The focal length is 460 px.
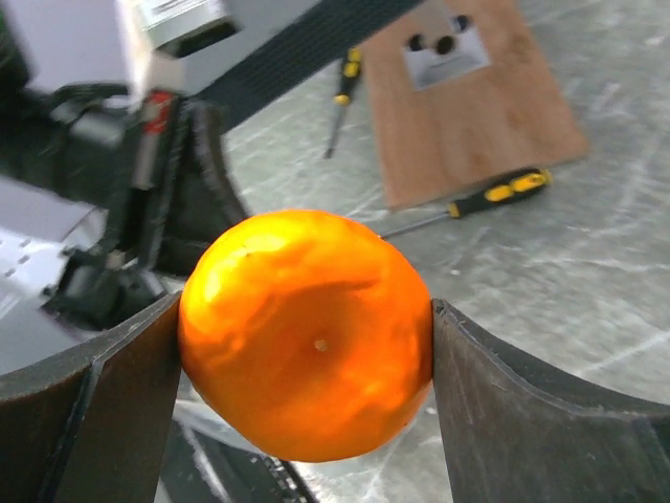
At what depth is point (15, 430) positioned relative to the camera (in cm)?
6.4

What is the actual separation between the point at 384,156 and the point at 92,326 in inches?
15.90

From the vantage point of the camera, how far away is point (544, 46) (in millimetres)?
577

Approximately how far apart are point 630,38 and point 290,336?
0.610 m

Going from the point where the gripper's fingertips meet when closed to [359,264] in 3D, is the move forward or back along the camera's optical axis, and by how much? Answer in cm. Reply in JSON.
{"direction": "back", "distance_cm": 2.2}

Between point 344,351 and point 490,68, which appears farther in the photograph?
point 490,68

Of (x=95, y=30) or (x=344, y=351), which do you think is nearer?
(x=344, y=351)

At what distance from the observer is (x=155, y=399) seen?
11.5 centimetres

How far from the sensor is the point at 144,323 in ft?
0.374

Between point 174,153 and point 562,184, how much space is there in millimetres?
405

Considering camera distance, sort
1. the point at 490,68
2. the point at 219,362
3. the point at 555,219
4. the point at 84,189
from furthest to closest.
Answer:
1. the point at 490,68
2. the point at 555,219
3. the point at 84,189
4. the point at 219,362

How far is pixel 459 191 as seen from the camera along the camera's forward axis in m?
0.519

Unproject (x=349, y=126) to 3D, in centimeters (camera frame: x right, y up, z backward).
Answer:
(1.9, 17.8, -64.7)

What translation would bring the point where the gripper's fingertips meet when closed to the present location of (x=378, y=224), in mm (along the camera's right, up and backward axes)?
(60, 50, -397)

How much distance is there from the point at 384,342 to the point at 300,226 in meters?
0.040

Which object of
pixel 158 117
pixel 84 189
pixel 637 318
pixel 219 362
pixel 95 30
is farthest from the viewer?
pixel 95 30

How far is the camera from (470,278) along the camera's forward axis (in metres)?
0.469

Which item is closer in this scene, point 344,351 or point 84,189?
point 344,351

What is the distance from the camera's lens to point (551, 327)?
417 millimetres

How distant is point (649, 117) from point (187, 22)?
481 mm

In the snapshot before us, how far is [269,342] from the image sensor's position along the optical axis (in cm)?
12.2

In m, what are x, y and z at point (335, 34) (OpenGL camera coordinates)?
(0.000, 0.145, -0.301)

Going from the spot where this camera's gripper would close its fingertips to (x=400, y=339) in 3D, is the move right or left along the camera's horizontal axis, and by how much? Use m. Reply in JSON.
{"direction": "right", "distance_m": 0.027}

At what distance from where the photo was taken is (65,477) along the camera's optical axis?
0.076 metres

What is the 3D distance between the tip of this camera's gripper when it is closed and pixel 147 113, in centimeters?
14.0

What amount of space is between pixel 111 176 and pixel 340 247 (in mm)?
171

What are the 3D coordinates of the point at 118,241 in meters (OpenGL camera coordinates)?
(-0.115, 0.005, -0.237)
